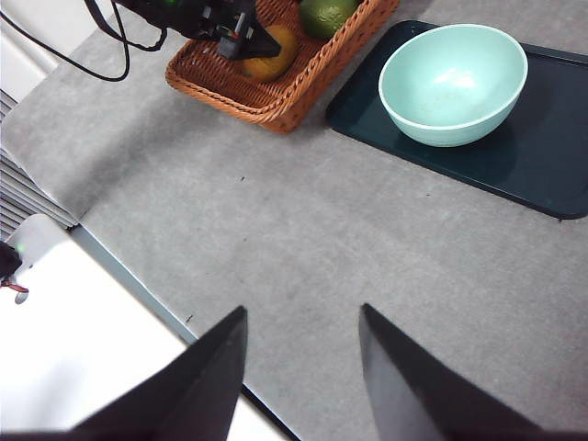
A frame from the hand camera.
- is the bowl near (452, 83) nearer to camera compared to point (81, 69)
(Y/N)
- Y
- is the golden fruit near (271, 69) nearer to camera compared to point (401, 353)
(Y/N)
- N
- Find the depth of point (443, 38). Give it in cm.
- 38.8 cm
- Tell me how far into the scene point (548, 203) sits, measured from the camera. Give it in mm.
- 330 mm
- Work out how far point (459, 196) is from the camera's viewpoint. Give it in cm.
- 36.4 cm
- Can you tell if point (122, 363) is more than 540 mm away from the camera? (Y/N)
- N
